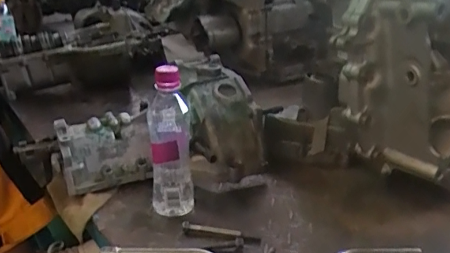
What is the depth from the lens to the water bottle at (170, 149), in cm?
59.3
